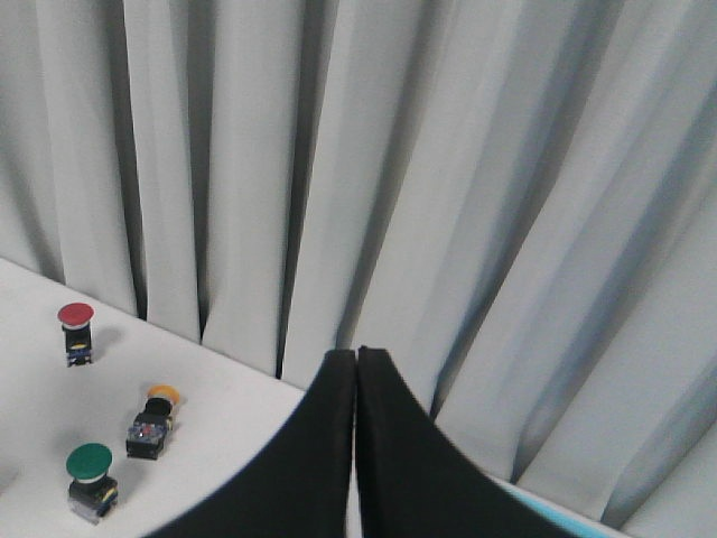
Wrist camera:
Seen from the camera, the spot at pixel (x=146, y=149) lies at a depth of 23.7 inches.
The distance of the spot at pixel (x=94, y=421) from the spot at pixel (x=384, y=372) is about 25.1 inches.
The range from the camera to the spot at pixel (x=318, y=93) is 20.9 inches.
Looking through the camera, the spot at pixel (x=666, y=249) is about 19.4 inches away.
